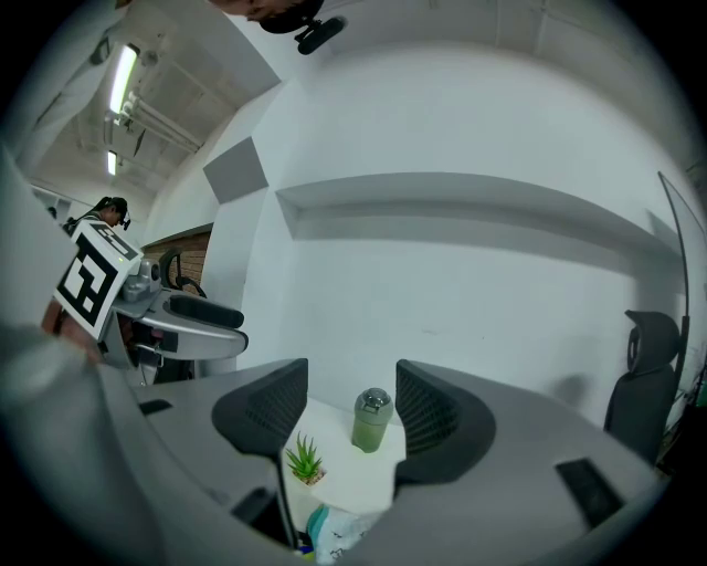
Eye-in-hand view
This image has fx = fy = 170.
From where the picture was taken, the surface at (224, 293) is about 53.8 cm away.
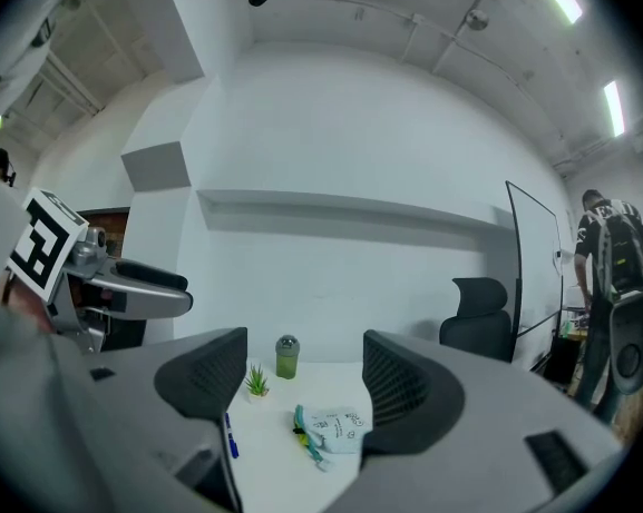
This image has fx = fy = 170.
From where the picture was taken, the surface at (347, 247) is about 81.6 cm away.
